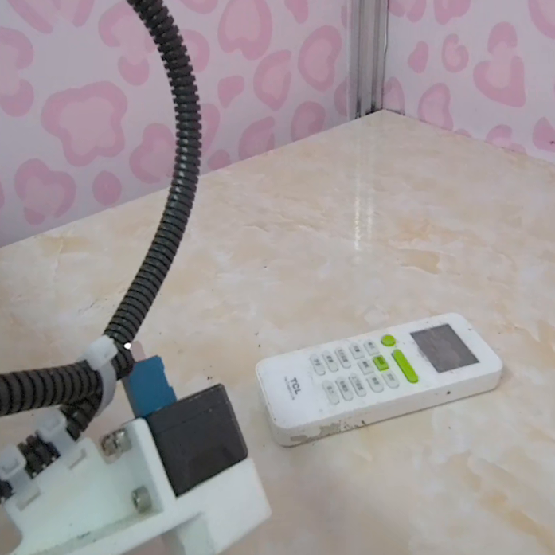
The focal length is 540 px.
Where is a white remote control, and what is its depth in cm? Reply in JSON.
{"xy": [337, 386], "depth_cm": 30.7}
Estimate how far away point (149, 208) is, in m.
0.524
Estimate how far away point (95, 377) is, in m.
0.140
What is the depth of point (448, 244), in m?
0.439
